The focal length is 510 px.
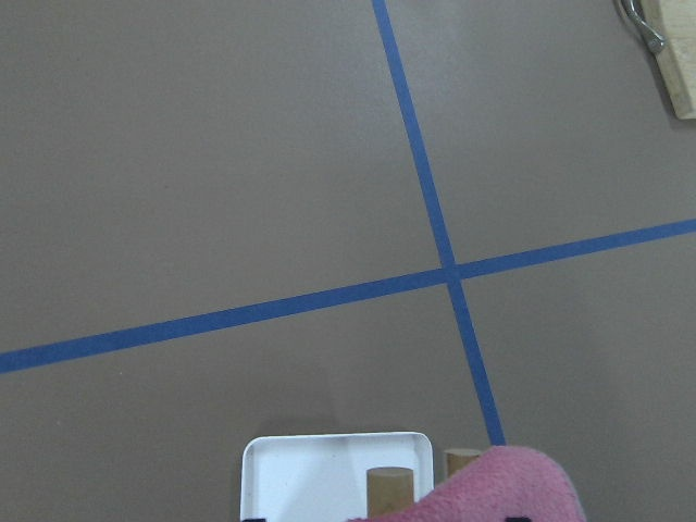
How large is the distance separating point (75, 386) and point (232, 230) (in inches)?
4.55

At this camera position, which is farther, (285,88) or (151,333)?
(285,88)

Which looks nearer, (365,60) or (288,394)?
(288,394)

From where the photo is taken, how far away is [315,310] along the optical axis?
11.78 inches

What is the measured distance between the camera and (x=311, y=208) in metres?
0.313

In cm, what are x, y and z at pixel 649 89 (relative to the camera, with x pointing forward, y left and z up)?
(41.6, -24.9, 14.4)

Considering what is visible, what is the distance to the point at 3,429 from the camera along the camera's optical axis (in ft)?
0.804

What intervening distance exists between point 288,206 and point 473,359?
0.150 metres

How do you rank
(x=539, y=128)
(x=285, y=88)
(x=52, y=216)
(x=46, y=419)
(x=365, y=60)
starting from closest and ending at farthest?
(x=46, y=419) → (x=52, y=216) → (x=285, y=88) → (x=365, y=60) → (x=539, y=128)

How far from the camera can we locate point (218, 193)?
0.300 meters

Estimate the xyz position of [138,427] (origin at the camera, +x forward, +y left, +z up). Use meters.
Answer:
(0.261, 0.108, -0.085)

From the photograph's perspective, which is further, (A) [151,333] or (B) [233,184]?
(B) [233,184]

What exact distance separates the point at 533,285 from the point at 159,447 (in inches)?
9.88

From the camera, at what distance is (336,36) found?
1.139 ft

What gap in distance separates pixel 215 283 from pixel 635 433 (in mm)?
291

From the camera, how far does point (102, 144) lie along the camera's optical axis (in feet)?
0.946

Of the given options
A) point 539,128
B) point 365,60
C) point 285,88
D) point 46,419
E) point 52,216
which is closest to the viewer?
point 46,419

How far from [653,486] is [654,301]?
126 millimetres

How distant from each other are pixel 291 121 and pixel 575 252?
21.7cm

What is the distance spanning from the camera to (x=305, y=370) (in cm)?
29.0

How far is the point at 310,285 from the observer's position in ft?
0.991

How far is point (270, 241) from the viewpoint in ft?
0.989

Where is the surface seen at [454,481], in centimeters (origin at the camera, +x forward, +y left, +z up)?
(16.7, -3.5, -7.2)
